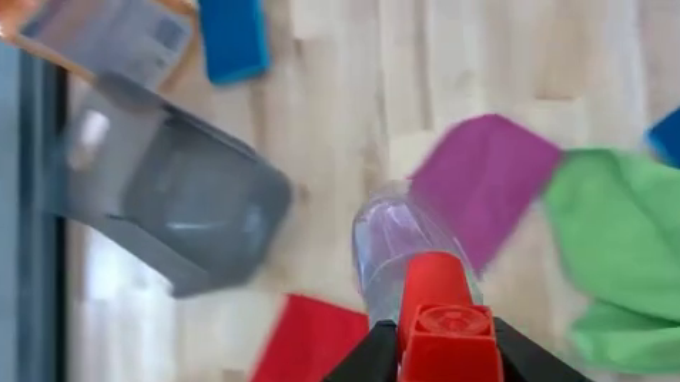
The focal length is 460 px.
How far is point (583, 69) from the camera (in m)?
0.388
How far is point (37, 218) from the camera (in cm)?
48.8
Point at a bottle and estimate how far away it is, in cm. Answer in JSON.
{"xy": [127, 37], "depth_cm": 41.6}
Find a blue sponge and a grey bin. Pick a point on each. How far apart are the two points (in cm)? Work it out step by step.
Blue sponge: pixel (228, 33), depth ≈ 45.5 cm
Grey bin: pixel (161, 181), depth ≈ 47.3 cm
Difference across the image ≈ 16.3 cm
Depth difference = 47.3 - 45.5 = 1.8 cm
Total distance = √(difference across the image² + depth difference²) = √(16.3² + 1.8²) = 16.4 cm
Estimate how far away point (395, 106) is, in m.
0.423
